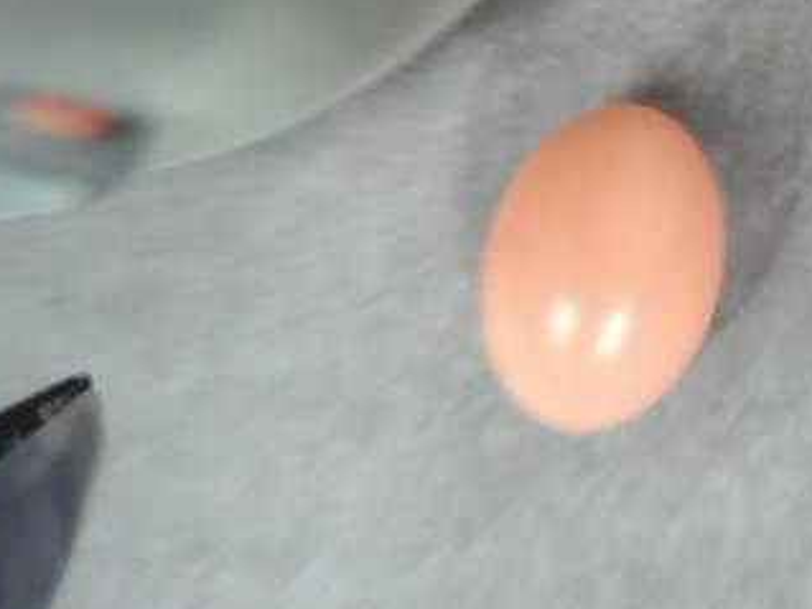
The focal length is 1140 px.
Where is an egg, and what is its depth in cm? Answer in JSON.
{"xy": [604, 266], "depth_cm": 19.5}
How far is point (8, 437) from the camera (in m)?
0.109
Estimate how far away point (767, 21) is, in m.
0.229
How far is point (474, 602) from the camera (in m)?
0.234
